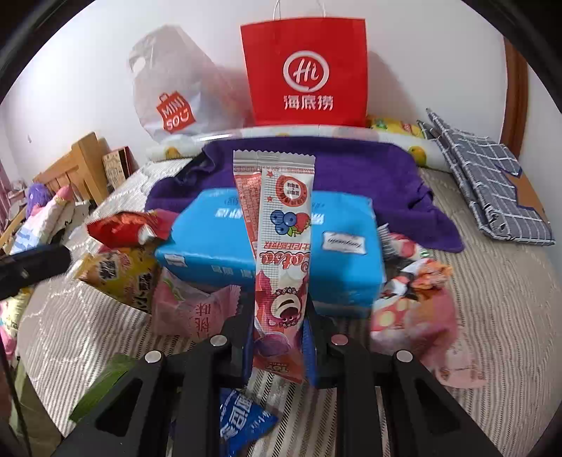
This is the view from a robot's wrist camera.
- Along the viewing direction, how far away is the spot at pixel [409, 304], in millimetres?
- About 101 millimetres.
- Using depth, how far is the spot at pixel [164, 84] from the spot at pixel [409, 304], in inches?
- About 20.3 inches.
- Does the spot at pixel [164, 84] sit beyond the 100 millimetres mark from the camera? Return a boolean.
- True
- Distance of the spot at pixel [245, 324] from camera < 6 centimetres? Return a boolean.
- False
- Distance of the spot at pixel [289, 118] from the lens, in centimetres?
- About 37.9 centimetres.
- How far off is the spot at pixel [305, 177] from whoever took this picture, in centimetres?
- About 9.1 centimetres.
